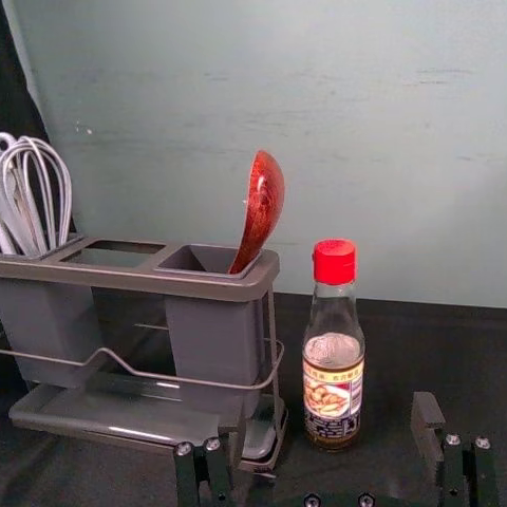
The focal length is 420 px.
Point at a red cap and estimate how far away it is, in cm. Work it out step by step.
Location: (333, 254)
Endpoints: (334, 239), (334, 284)
Size in the image = 284 - 239 = 45 px
True size ≈ 3.1 cm
Depth = focal length * true size / size in the image = 420 * 3.1 / 45 = 28.9 cm
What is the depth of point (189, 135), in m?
0.818
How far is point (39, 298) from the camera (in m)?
0.303
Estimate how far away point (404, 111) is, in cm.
73.4
